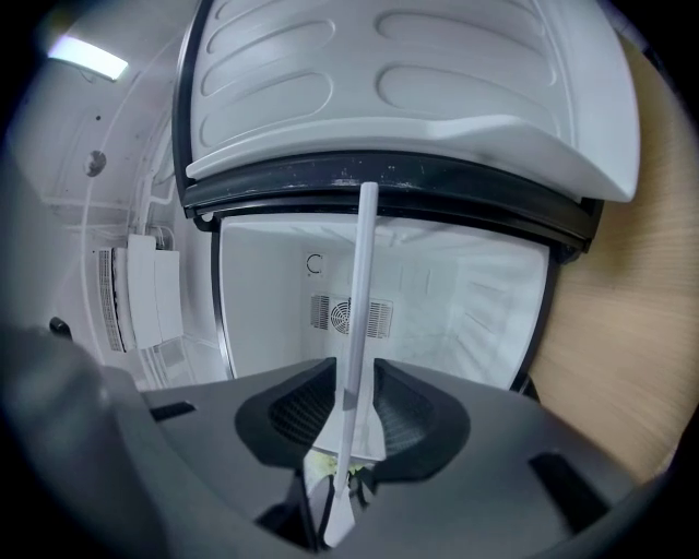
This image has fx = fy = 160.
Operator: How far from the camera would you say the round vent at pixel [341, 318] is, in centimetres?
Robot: 37.6 cm
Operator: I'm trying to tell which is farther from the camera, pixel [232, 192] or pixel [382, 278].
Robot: Pixel [382, 278]
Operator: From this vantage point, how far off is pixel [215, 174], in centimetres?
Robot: 10.9 cm
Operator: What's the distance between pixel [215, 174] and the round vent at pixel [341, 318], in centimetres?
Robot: 34.1 cm
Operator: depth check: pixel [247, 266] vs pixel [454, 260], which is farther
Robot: Pixel [454, 260]
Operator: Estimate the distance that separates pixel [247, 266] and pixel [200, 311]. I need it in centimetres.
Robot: 174.0 cm
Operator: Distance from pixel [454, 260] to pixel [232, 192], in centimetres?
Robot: 38.3 cm
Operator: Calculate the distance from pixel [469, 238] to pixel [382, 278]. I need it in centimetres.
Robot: 22.8 cm
